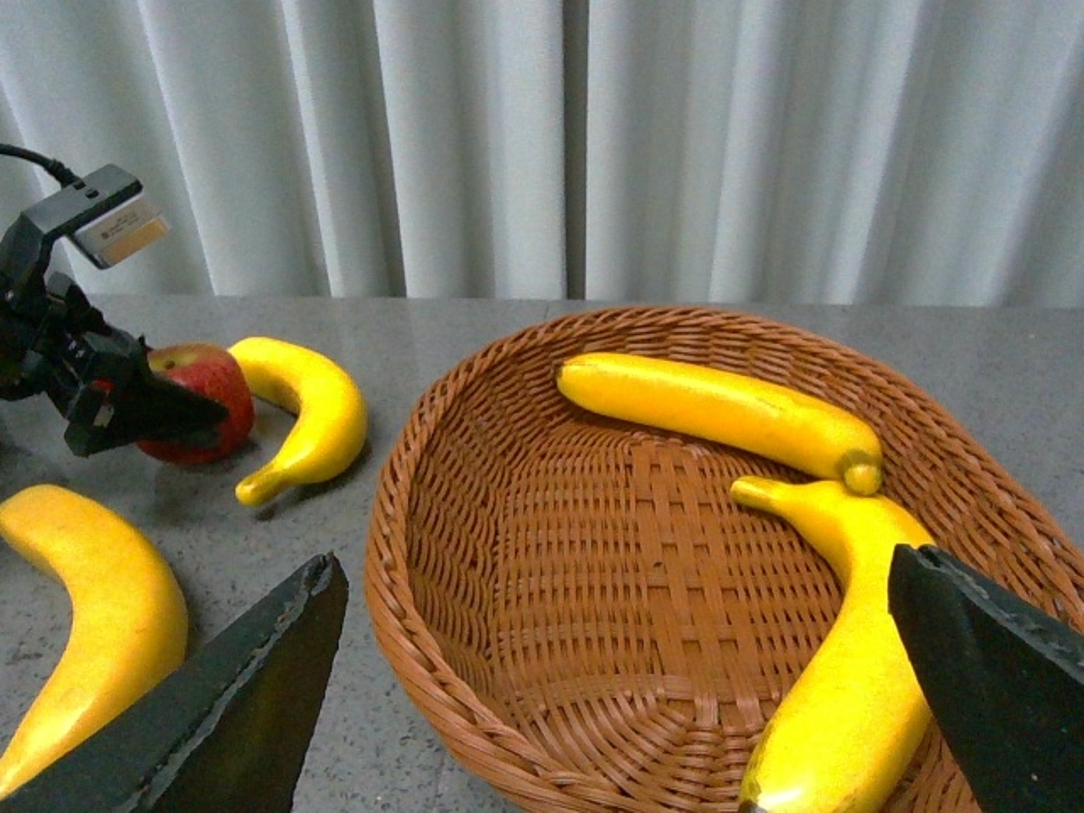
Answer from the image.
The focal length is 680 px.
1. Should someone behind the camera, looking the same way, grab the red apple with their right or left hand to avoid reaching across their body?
left
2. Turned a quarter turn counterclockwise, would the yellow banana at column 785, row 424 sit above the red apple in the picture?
yes
